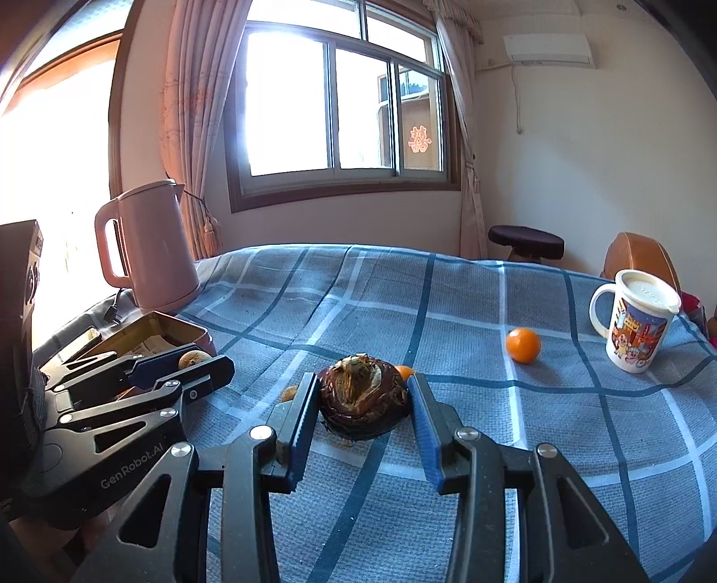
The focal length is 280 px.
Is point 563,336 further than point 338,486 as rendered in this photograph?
Yes

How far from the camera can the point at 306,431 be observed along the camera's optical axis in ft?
0.287

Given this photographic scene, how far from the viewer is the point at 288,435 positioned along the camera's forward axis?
7.6 centimetres

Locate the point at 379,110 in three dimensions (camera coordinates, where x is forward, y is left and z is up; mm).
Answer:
(1470, -121, 1309)

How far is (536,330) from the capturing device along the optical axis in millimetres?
285

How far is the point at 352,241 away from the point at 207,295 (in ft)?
3.967

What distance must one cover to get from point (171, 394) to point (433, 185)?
82.16 inches

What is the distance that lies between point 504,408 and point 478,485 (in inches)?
6.71

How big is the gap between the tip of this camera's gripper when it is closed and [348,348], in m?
0.153

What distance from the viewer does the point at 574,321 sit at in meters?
0.277

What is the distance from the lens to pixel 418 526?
0.392 ft

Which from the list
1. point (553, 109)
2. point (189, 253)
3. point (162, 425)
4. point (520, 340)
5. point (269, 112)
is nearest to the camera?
point (162, 425)

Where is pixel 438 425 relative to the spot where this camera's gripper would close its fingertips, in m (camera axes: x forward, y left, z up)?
(-0.049, -0.024, -0.001)

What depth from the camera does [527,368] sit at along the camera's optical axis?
23.5cm

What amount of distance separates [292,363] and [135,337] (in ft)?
0.753

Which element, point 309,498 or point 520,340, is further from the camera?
point 520,340

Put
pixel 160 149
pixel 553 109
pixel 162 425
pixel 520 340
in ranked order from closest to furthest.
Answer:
pixel 162 425 → pixel 520 340 → pixel 160 149 → pixel 553 109

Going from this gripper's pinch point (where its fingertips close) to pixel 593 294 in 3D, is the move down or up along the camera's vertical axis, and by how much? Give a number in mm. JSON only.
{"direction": "up", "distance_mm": 57}

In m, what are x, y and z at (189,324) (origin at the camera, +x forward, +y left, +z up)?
(0.255, 0.186, -0.017)

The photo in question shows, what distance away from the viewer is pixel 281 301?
0.379 metres

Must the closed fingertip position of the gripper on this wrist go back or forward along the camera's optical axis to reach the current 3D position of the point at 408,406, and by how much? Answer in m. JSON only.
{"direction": "back", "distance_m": 0.025}

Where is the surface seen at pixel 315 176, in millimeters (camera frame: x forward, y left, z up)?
(1326, 245, 703)

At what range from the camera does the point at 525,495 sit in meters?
0.056

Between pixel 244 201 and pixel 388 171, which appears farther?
pixel 388 171

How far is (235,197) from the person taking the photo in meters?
1.048

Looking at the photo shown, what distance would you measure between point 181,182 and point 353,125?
1070 millimetres

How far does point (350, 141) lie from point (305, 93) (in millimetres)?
410
